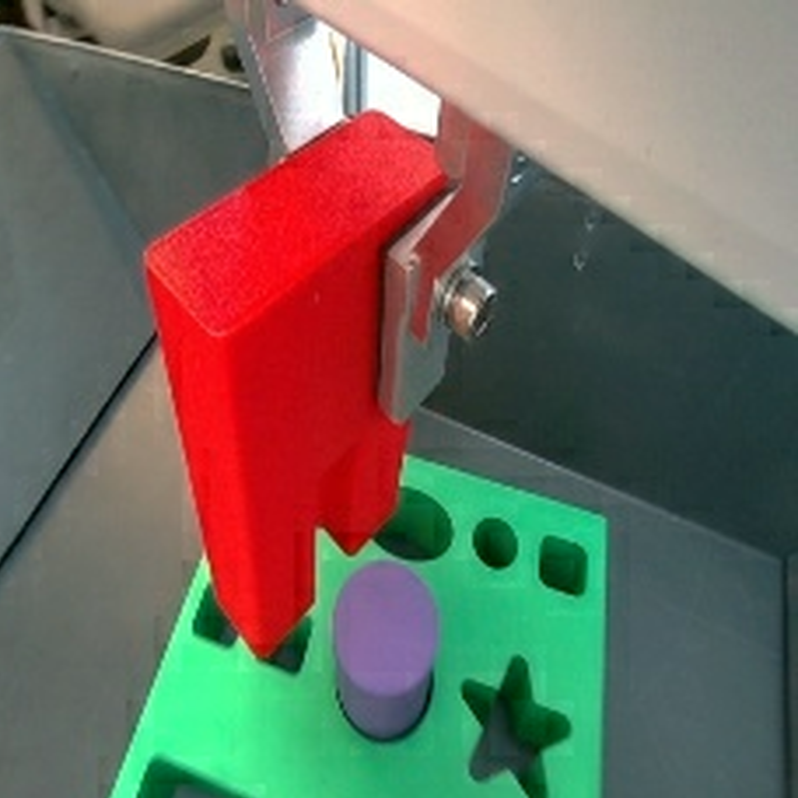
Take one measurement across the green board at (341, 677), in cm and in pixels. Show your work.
Physical size ≈ 23.7 cm
Opposite edges: (159, 677), (600, 677)
Size in pixels = 600 − 159 = 441 px
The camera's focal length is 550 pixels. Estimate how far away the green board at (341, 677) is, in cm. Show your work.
Distance = focal length × physical size / size in pixels = 550 × 23.7 / 441 = 29.6 cm
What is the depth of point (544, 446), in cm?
41.1
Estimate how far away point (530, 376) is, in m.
0.39
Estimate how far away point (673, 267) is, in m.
0.32
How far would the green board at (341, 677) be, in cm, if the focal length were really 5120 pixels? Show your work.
Distance = focal length × physical size / size in pixels = 5120 × 23.7 / 441 = 275.2 cm
